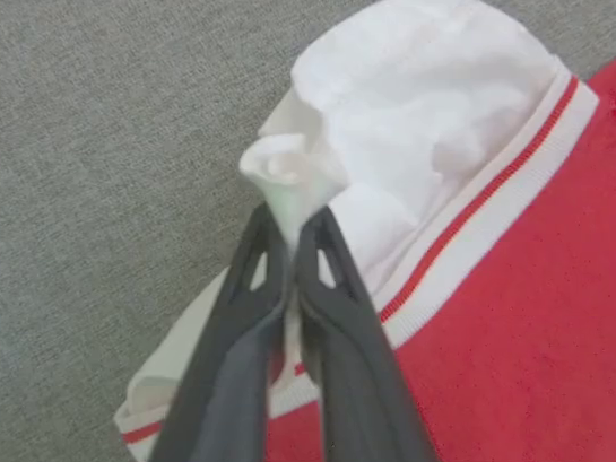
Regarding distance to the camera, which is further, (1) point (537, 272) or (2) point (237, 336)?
(1) point (537, 272)

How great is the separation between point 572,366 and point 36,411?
0.15 m

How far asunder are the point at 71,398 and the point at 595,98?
179 mm

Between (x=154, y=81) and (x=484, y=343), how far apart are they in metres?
0.13

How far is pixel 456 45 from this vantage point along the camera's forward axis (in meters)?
0.15

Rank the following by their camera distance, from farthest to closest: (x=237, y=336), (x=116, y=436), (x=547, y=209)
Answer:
(x=547, y=209), (x=116, y=436), (x=237, y=336)

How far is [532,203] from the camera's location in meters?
0.17

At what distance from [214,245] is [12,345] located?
6.4 cm

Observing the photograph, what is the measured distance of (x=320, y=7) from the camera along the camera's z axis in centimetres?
18.4

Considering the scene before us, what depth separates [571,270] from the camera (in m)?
0.17

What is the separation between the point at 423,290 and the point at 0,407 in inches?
4.88

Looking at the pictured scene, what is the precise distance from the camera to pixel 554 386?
165 mm

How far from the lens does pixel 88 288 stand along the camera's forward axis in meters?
0.16

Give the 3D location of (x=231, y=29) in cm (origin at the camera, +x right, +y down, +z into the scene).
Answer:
(-2.6, -6.9, 18.1)

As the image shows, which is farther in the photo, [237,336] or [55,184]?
[55,184]

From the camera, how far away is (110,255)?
16.3cm

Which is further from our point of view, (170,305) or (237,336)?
(170,305)

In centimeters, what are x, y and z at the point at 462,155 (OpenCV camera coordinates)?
(4.4, -2.2, 16.0)

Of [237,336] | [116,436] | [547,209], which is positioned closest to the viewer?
[237,336]

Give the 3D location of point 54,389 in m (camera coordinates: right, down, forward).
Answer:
(-0.072, 0.045, 0.155)

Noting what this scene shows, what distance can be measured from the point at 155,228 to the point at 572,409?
0.430 ft

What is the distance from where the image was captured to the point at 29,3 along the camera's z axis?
0.18 metres

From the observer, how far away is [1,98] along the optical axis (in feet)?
0.56
